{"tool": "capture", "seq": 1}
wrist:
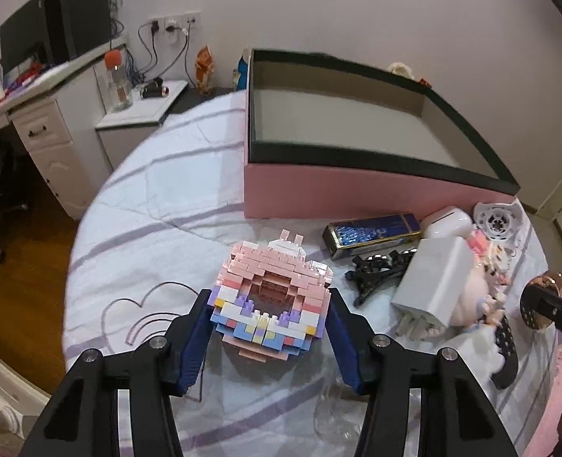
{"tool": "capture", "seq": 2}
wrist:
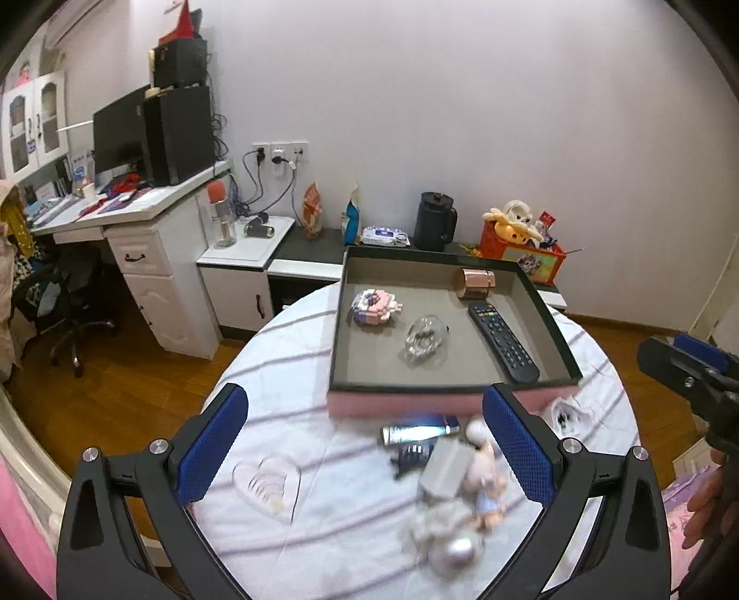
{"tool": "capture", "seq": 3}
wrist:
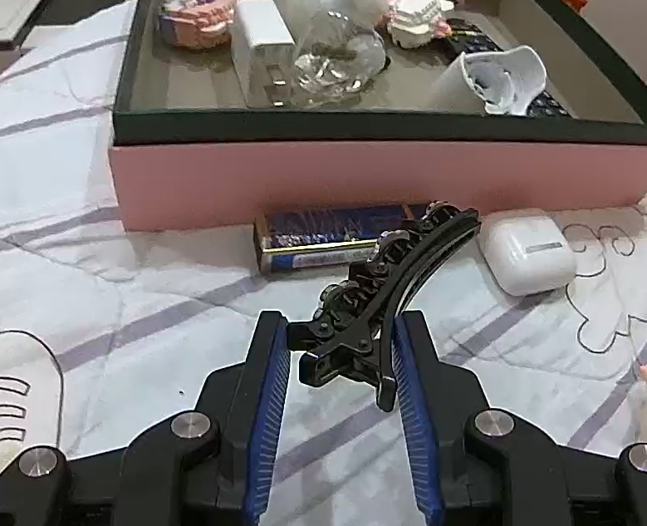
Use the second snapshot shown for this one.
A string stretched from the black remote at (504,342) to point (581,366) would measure 0.146 m.
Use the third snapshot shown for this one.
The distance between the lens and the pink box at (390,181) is 0.206 m.
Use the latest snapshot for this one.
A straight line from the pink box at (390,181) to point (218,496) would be 0.157 m long.
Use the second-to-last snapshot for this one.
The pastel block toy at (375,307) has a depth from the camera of 0.353 m.
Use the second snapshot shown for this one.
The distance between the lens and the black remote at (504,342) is 0.336 m.
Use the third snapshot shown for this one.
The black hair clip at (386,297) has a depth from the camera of 0.136 m.
